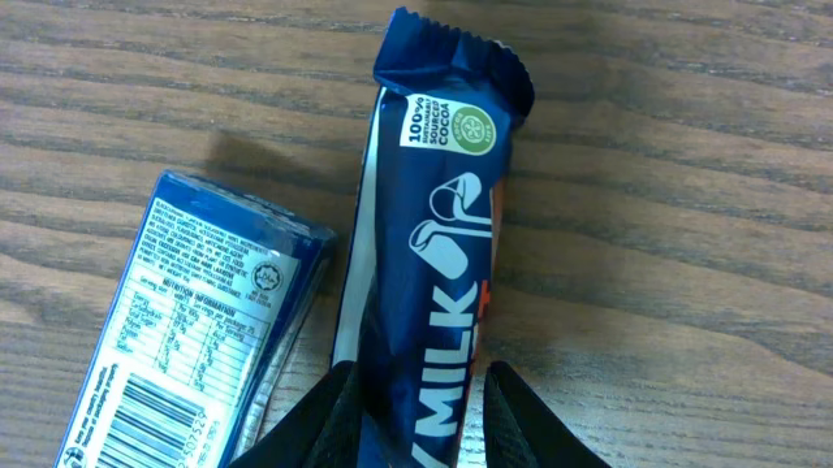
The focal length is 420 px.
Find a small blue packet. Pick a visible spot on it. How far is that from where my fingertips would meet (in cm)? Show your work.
Where the fingertips would meet: pixel (415, 384), depth ≈ 9.5 cm
Small blue packet: pixel (229, 258), depth ≈ 8.8 cm
Forward = object depth − fingertip depth = 8.8 − 9.5 = -0.7 cm
Right of the fingertips ≈ -3.9 cm
Down from the fingertips ≈ -2.9 cm
Distance = √(forward² + right² + down²) = √((-0.7)² + (-3.9)² + (-2.9)²) = 4.9 cm
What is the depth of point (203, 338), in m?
0.09
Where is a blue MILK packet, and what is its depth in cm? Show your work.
Position in the image: (456, 98)
Edges: (354, 231), (492, 260)
Size in pixels = √((492 − 354)² + (260 − 231)²) = 141 px
True size ≈ 2.9 cm
Distance from the camera = focal length × true size / size in pixels = 420 × 2.9 / 141 = 8.6 cm
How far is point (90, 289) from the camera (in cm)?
11.7
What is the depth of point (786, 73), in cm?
10.0
